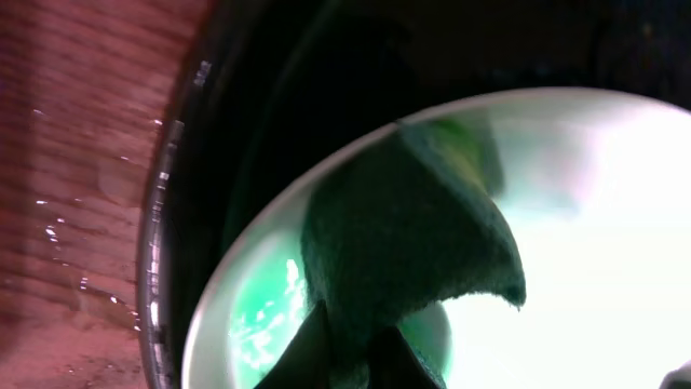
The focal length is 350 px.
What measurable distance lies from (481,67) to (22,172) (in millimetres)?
130

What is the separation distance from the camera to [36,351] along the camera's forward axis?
117 millimetres

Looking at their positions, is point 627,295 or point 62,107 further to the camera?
point 627,295

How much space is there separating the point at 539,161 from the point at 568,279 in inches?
1.98

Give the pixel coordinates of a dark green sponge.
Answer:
[410,238]

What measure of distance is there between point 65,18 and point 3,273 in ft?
0.260

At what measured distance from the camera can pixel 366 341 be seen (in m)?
0.082

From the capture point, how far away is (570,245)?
0.401 ft

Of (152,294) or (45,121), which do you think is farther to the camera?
(152,294)

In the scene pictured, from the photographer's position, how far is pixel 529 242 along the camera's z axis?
0.119 meters

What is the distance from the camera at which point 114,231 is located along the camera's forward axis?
0.104 meters

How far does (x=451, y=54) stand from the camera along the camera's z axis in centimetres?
9.6

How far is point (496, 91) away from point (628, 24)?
0.130 feet

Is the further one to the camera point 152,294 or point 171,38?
point 152,294

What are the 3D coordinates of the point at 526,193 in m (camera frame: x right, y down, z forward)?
(0.058, 0.000, 0.113)

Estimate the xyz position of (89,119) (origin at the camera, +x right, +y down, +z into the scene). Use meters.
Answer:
(-0.068, -0.020, 0.092)

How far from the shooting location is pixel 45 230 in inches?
4.01

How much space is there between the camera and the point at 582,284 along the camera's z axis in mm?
130
